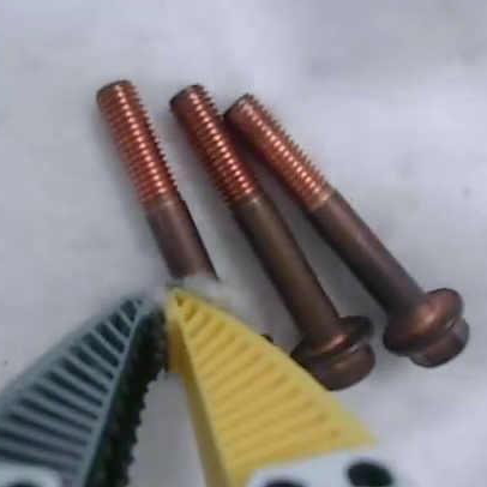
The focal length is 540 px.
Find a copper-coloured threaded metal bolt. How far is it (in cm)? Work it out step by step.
Pixel: (146, 182)
Opposite edges: (110, 83), (193, 273)
Apparent size = sqrt((193 - 110)^2 + (273 - 83)^2) = 207 px
Physical size: about 4.6 cm
Depth = focal length * physical size / apparent size = 540 * 4.6 / 207 = 12.0 cm
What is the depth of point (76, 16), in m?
0.126
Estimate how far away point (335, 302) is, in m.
0.133
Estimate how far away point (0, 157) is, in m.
0.126
